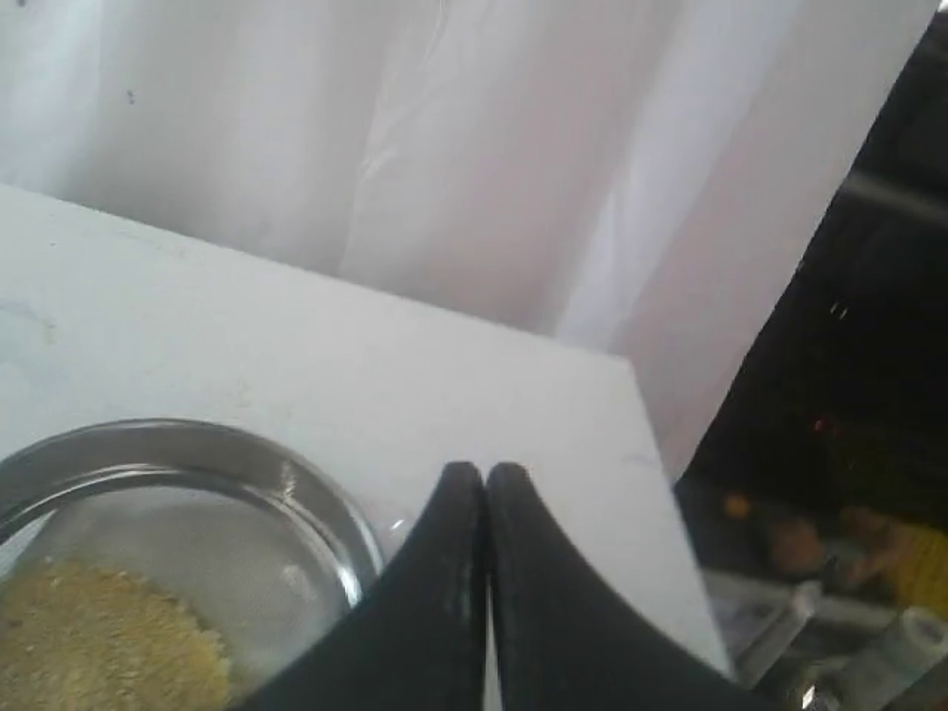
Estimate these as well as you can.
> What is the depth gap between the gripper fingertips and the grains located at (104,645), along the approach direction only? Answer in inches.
6.5 in
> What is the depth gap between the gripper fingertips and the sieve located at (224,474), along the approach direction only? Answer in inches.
11.0 in
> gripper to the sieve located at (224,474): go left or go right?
Left
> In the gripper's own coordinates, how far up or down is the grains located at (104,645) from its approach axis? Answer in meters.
Down by 0.178 m
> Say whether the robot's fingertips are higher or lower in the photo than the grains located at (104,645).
Higher
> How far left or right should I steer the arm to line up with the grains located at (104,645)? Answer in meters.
Left by 0.167 m
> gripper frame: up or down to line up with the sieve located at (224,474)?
Down
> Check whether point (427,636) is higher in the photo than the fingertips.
No
